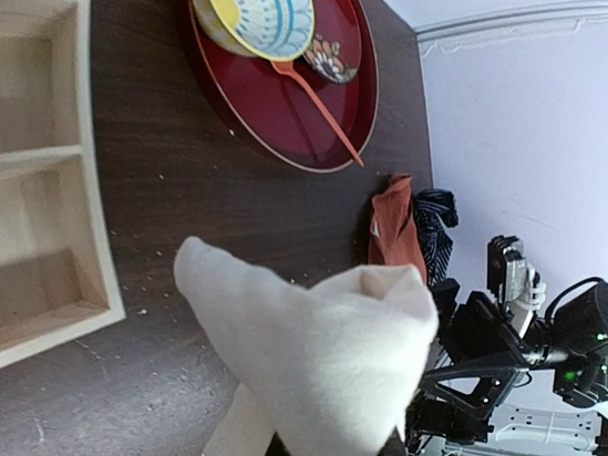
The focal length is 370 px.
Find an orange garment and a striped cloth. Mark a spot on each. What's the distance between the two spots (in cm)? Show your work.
Orange garment: pixel (393, 246), depth ~ 51.6 cm
Striped cloth: pixel (435, 205), depth ~ 61.0 cm
Difference across the image ~ 11.1 cm
Depth difference = 61.0 - 51.6 = 9.4 cm
Straight-line distance = sqrt(difference across the image**2 + depth difference**2) = sqrt(11.1**2 + 9.4**2) = 14.5 cm
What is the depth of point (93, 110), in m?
0.191
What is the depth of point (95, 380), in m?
0.189
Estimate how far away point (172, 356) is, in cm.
24.1
